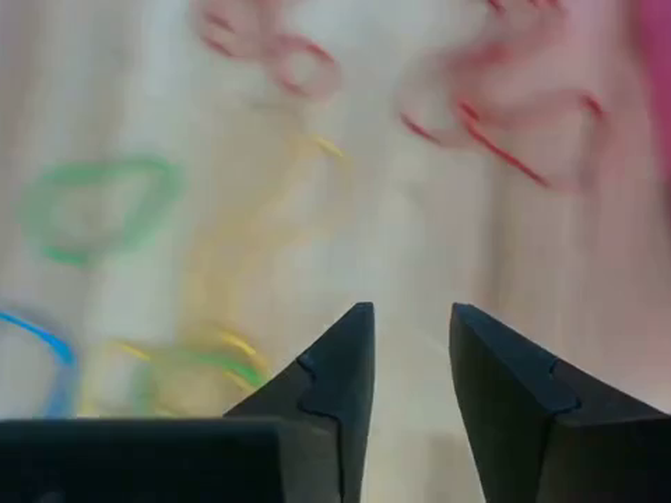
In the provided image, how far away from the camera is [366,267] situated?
210 mm

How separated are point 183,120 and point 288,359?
124 millimetres

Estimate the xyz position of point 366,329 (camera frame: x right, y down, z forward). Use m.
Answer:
(0.006, 0.015, 0.089)

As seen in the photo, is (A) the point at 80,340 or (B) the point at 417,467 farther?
(A) the point at 80,340

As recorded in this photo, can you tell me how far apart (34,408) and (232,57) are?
18.9cm

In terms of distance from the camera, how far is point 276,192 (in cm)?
21.7

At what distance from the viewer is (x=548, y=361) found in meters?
0.074

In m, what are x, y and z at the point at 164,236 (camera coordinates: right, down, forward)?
(-0.080, -0.007, 0.221)

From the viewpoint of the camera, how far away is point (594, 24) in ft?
0.672

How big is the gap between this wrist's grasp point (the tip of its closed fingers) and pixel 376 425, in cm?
11.5

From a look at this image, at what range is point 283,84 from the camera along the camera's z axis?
220mm

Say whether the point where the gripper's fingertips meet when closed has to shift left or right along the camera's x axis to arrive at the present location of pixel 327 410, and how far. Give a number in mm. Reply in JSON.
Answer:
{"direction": "left", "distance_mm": 22}

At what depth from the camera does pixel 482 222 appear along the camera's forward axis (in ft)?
0.673

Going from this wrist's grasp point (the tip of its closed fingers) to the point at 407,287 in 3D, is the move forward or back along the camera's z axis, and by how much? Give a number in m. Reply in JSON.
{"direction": "forward", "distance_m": 0.100}

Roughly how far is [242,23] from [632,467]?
237 mm

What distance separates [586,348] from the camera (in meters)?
0.196

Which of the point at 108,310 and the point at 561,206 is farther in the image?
the point at 108,310

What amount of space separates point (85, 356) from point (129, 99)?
123mm

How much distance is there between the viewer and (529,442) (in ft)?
0.212

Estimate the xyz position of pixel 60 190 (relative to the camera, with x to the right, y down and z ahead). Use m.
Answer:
(-0.130, -0.029, 0.229)

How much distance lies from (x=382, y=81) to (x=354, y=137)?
0.030 meters

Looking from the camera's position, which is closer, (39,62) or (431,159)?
(431,159)

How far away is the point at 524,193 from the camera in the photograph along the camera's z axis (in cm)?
20.4

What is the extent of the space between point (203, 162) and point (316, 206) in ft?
0.190

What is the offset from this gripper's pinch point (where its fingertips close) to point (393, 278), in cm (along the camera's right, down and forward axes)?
(0.6, -0.6, 10.1)
